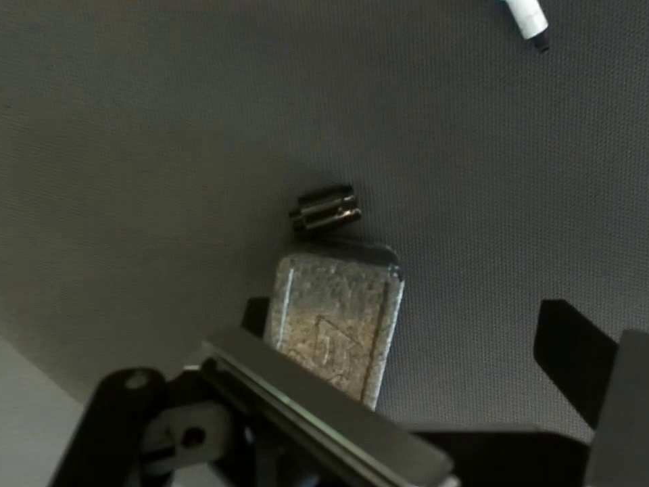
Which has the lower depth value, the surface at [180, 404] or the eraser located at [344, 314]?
The surface at [180, 404], it seems.
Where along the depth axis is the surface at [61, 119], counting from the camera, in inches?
That's 7.9 in.
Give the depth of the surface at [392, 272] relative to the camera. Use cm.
Estimated at 20.9 cm.
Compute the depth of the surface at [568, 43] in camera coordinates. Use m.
0.197 m, roughly.
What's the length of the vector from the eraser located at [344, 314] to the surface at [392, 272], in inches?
It's about 1.1 in.
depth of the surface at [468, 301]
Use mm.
That's 231 mm.
